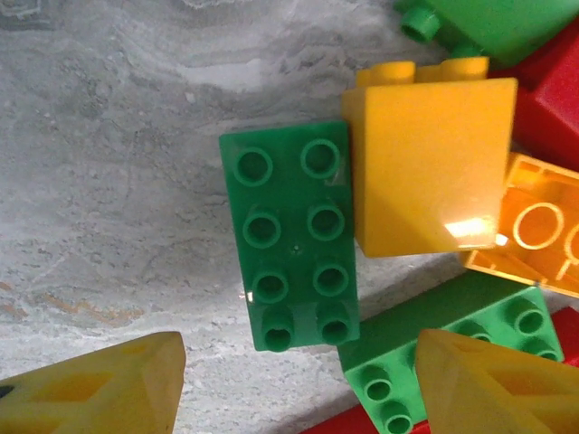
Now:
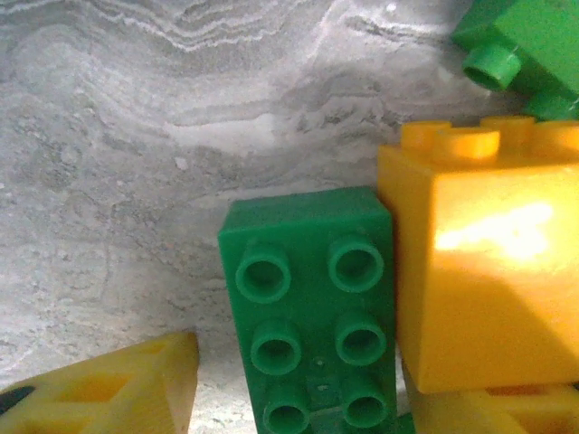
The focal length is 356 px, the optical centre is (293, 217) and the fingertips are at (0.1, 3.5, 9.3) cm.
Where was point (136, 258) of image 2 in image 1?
[152, 176]
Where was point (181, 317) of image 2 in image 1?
[187, 229]
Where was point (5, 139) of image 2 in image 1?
[53, 76]
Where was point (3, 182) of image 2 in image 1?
[49, 111]
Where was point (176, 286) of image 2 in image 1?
[184, 201]
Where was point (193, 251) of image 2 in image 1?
[197, 171]
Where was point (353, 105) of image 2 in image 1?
[322, 52]
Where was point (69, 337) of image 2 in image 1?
[95, 246]
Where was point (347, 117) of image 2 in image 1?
[318, 62]
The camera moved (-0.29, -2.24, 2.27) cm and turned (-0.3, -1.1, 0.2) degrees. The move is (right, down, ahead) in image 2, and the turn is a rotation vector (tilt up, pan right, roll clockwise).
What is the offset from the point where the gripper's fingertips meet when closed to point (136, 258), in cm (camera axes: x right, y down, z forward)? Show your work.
Match in image 1: (152, 176)
Lens distortion: small
With the camera's turn undone = (152, 176) rotated by (0.3, 1.1, -0.2) degrees = (160, 175)
Shift in y = 175 − 258 = -83 px
Pixels from centre = 175 − 217 = -42 px
Depth = (focal length × move down − pixels from centre × move ahead) / shift = (356 × (-2.24) − (-42) × 2.27) / (-83) = (-797.44 − (-95.34)) / (-83) = -702.1 / (-83) = 8.5 cm
Right of the camera = (x − centre x) × depth / focal length = (136 − 293) × 8.5 / 356 = -3.7 cm
Down from the camera = (y − centre y) × depth / focal length = (258 − 217) × 8.5 / 356 = 1.0 cm
From the fingertips = (right, down, depth) − fingertips = (-3.7, 1.0, 8.5) − (0.1, 3.5, 9.3) = (-3.8, -2.5, -0.8) cm
Between the fingers? no
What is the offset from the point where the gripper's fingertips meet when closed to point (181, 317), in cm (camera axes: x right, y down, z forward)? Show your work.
Match in image 1: (187, 229)
Lens distortion: small
With the camera's turn undone = (187, 229) rotated by (0.3, 1.1, -0.2) degrees = (194, 227)
Shift in y = 227 − 317 = -90 px
Pixels from centre = 227 − 217 = 10 px
Depth = (focal length × move down − pixels from centre × move ahead) / shift = (356 × (-2.24) − 10 × 2.27) / (-90) = (-797.44 − 22.7) / (-90) = -820.14 / (-90) = 9.1 cm
Right of the camera = (x − centre x) × depth / focal length = (181 − 293) × 9.1 / 356 = -2.9 cm
Down from the camera = (y − centre y) × depth / focal length = (317 − 217) × 9.1 / 356 = 2.6 cm
From the fingertips = (right, down, depth) − fingertips = (-2.9, 2.6, 9.1) − (0.1, 3.5, 9.3) = (-3.0, -0.9, -0.2) cm
Between the fingers? maybe
